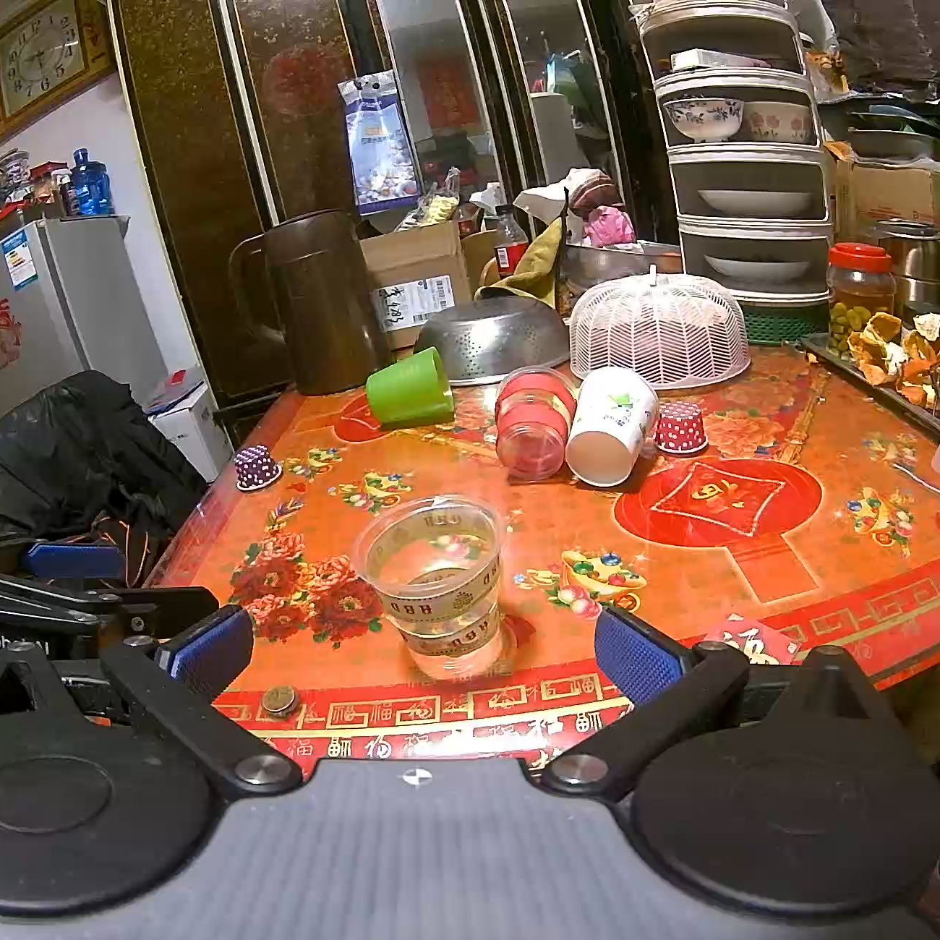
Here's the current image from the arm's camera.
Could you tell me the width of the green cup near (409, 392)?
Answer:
Best guess: 3.5 inches.
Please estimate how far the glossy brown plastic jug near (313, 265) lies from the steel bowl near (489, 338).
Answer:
Best guess: 10.2 inches.
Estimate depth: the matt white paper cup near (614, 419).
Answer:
It's 14.4 inches away.
